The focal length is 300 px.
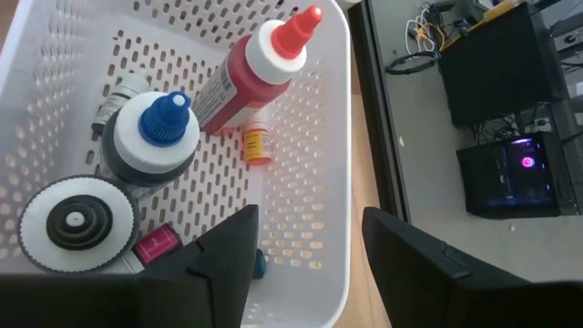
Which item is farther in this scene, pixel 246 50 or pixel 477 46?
pixel 477 46

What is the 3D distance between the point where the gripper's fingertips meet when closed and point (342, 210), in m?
0.057

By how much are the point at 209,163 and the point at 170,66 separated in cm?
7.3

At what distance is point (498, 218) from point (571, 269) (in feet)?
5.334

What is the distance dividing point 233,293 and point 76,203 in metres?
0.052

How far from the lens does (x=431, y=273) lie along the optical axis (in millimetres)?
64

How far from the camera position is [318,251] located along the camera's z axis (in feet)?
0.560

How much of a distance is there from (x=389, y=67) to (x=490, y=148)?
89.2cm

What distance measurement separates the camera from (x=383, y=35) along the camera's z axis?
1.852 meters

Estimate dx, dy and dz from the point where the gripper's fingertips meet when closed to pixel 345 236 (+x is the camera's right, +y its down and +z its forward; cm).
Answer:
(2.0, 1.9, 4.8)

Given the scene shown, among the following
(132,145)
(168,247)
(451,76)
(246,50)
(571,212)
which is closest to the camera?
(132,145)

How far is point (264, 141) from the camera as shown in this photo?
0.705 ft

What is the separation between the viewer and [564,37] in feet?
6.591

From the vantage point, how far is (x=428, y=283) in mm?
65

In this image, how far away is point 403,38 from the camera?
1971 millimetres

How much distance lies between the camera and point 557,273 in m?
2.621

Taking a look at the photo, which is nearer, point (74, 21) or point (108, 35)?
point (74, 21)

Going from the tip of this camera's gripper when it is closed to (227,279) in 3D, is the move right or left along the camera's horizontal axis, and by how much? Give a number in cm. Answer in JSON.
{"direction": "left", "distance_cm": 2.5}

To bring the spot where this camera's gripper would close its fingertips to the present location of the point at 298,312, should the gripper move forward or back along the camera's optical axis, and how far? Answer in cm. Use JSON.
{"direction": "forward", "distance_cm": 4.4}

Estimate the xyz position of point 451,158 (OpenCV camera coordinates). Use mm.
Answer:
(1119, -53, 2025)

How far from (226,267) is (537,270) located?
325.5 cm

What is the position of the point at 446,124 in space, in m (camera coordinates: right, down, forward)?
(1.114, -0.292, 2.073)

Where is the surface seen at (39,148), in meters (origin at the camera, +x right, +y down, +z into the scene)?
(-0.110, -0.007, 0.129)

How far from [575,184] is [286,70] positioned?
237.7 cm

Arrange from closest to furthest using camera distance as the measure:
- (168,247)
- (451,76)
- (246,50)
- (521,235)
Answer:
(246,50)
(168,247)
(451,76)
(521,235)

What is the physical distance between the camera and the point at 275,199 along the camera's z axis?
0.210 metres

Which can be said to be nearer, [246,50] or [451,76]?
[246,50]
